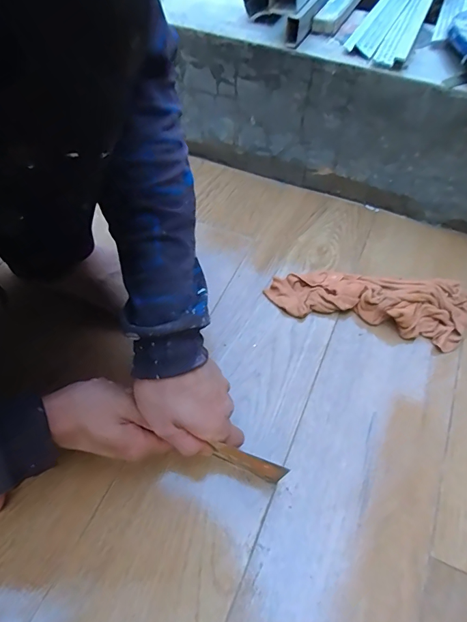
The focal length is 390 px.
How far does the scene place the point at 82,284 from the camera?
47.0 cm

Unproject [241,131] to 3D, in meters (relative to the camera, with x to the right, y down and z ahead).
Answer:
(0.012, -0.282, 0.618)

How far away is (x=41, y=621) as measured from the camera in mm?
329

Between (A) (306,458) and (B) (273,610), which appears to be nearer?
(B) (273,610)

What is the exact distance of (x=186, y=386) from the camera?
1.079 ft

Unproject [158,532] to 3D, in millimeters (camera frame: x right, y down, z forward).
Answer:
(-70, 208, 365)

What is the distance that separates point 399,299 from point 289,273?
5.73 inches

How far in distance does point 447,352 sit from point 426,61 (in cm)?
36.7

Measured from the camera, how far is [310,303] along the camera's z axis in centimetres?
50.4

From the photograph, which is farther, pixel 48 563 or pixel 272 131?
pixel 272 131

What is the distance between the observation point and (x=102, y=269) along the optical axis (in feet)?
1.553

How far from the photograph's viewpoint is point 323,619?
1.076ft

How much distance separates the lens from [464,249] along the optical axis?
577 mm

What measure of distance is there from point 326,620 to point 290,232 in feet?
1.525

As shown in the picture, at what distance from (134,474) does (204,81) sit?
0.534 metres

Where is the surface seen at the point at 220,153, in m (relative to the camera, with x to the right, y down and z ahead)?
(-0.021, -0.266, 0.661)

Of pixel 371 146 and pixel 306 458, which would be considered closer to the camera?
pixel 306 458

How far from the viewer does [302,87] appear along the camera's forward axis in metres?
0.525

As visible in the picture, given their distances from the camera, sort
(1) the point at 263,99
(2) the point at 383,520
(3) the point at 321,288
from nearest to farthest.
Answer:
1. (2) the point at 383,520
2. (3) the point at 321,288
3. (1) the point at 263,99

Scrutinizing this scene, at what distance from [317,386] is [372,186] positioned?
0.335 metres

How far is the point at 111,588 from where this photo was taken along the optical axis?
0.341 m

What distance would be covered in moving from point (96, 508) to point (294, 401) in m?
0.229

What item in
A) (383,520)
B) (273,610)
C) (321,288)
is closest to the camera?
(273,610)
